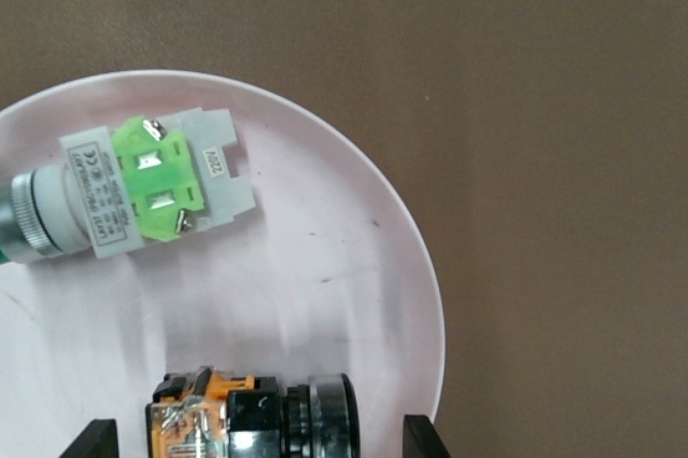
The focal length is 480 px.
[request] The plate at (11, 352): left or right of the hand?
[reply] left
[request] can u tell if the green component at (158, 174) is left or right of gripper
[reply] left
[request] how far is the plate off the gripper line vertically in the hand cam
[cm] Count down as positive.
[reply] -2.5
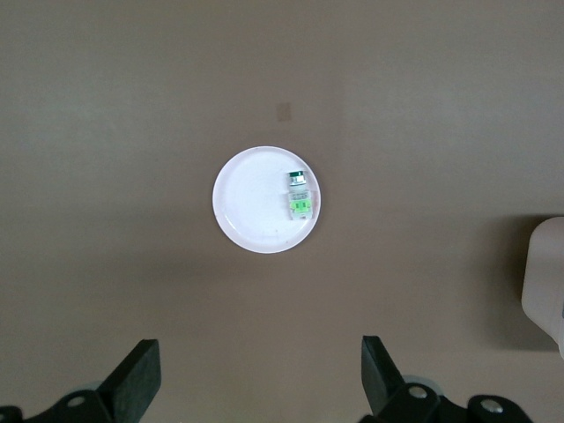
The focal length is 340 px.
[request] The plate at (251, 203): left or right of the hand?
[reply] left
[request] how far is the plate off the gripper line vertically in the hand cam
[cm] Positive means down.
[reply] -4.5
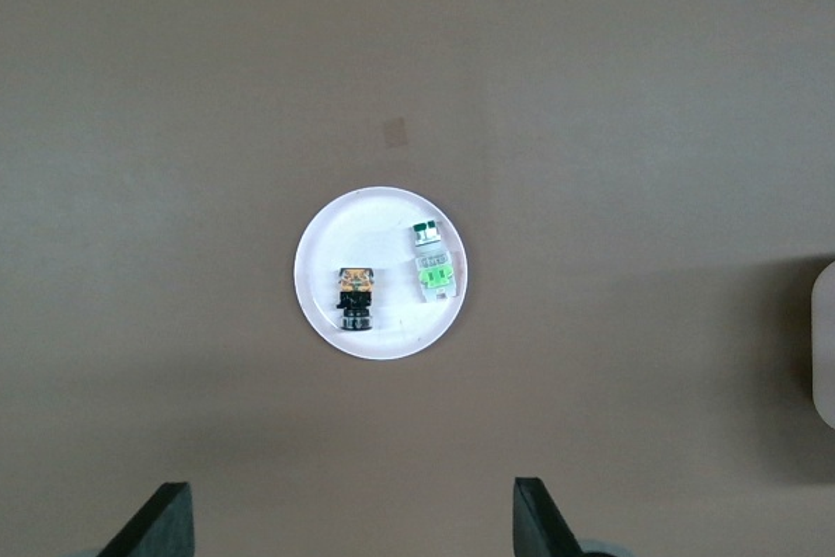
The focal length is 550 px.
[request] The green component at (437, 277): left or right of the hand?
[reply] right
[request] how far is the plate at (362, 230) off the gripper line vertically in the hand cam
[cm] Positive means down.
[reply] -8.5
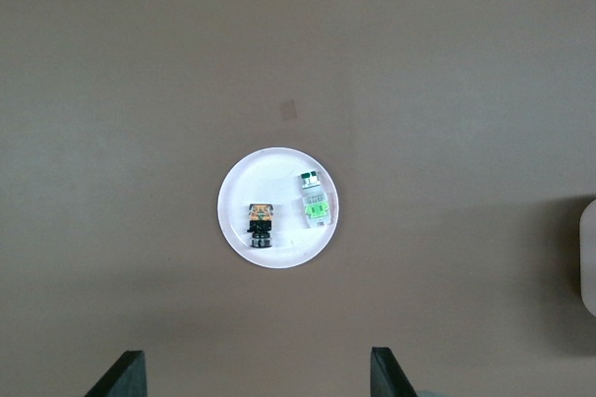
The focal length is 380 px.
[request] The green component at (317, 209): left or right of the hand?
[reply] right
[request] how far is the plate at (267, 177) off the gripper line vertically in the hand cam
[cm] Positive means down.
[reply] -8.0
